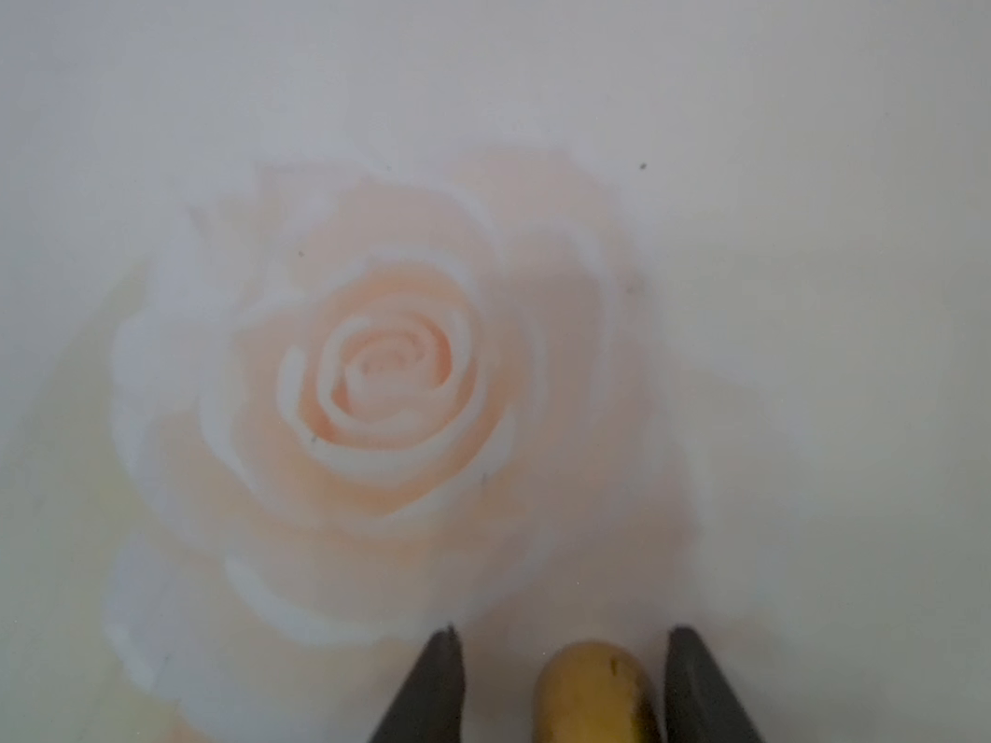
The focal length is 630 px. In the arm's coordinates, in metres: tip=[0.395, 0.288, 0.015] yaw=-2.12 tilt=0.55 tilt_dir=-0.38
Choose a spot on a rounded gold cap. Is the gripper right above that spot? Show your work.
Rounded gold cap: pixel (593, 730)
Going straight down, the gripper lands at: (565, 656)
Error right in the picture: about 0.004 m
Error up in the picture: about -0.003 m
Picture right, in the arm's axes = (cos(yaw), sin(yaw)) = (cos(-2.12), sin(-2.12)) = (-0.522, -0.853)
Picture up, in the arm's axes = (-sin(yaw), cos(yaw)) = (0.853, -0.522)
Move = error right * picture right + error up * picture up = 0.004 * (-0.522, -0.853) + (-0.003) * (0.853, -0.522) = (-0.005, -0.002) m
Goal = tip + move = (0.395, 0.288) + (-0.005, -0.002) = (0.390, 0.286) m
Distance to move = sqrt((-0.005)^2 + (-0.002)^2) = 0.005 m
Lined up (within 0.02 m)? 0.005 < 0.02, so yes
